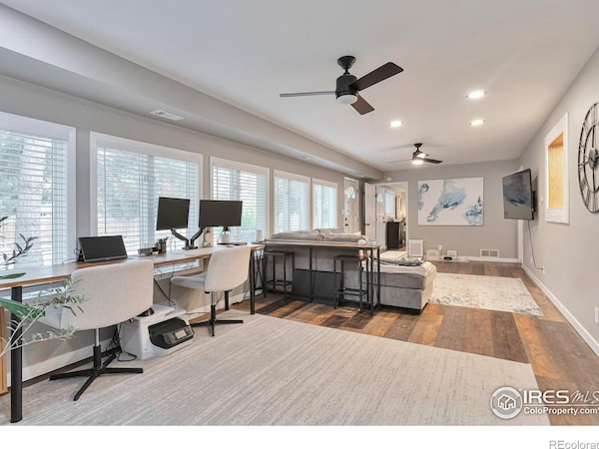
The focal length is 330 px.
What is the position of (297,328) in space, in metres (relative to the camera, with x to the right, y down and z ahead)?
(-0.03, 1.10, 3.46)

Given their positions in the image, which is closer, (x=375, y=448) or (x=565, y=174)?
(x=375, y=448)

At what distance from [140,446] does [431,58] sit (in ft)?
10.5

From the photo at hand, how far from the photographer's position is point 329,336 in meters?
3.22

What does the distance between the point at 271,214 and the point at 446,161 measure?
15.9 ft

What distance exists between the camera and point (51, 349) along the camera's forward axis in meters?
2.59

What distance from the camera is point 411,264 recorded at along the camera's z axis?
4.09 meters

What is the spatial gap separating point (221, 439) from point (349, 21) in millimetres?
2596

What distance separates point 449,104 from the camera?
12.9 ft

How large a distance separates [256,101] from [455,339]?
10.7 ft

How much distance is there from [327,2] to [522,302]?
432cm

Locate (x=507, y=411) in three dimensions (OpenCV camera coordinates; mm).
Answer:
(1270, 1142, 2021)

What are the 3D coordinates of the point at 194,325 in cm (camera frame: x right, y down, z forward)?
(-113, 109, 349)

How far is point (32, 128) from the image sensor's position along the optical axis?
259cm

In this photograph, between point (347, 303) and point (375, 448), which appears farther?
point (347, 303)

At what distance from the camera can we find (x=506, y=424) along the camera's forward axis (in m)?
1.88

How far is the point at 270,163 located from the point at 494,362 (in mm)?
4001

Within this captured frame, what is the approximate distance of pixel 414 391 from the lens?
87.6 inches

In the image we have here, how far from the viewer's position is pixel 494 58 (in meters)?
2.82

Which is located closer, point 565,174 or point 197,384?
point 197,384

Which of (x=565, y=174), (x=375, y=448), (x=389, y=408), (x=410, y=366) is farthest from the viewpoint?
(x=565, y=174)

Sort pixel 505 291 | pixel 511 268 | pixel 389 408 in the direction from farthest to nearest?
1. pixel 511 268
2. pixel 505 291
3. pixel 389 408

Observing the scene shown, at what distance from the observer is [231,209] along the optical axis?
13.3ft
